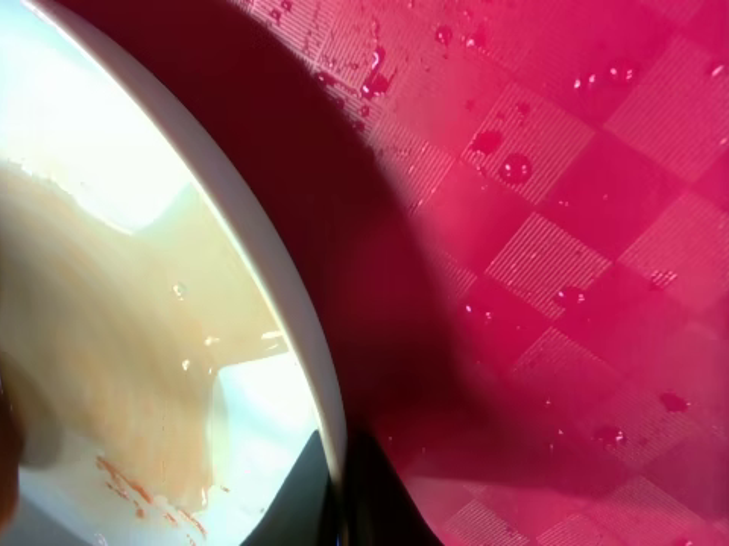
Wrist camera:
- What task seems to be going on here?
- The gripper seems to be grasping or handling a dirty dish by its rim, perhaps to clean it.
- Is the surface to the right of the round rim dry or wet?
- It is wet, with drops of liquid scattered on it.
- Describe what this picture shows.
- A close view of part of a white, round-rimmed dish with reddish-orange smears, next to a pinkish-red checkered surface dotted with drops of liquid, with the dark tips of a gripper at the bottom.
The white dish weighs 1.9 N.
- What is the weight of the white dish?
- 1.9 N
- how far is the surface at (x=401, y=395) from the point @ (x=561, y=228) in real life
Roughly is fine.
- 42mm
